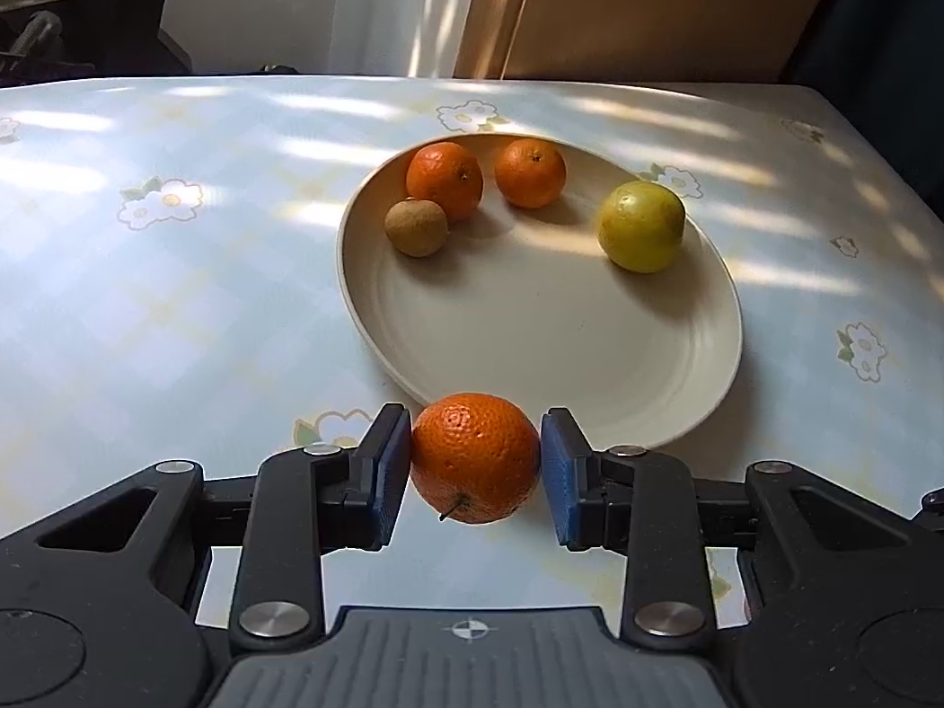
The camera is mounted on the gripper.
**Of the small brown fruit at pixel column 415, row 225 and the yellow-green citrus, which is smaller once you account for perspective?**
small brown fruit

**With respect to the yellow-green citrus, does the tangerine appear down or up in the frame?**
down

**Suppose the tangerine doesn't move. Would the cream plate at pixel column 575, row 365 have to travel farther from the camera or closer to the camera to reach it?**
closer

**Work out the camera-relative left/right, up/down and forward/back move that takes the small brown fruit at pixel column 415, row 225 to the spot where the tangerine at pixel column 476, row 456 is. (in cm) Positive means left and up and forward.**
[-2.7, -5.9, -16.8]

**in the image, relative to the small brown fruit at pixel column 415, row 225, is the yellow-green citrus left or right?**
right

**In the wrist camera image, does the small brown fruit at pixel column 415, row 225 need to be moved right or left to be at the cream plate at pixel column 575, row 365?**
right

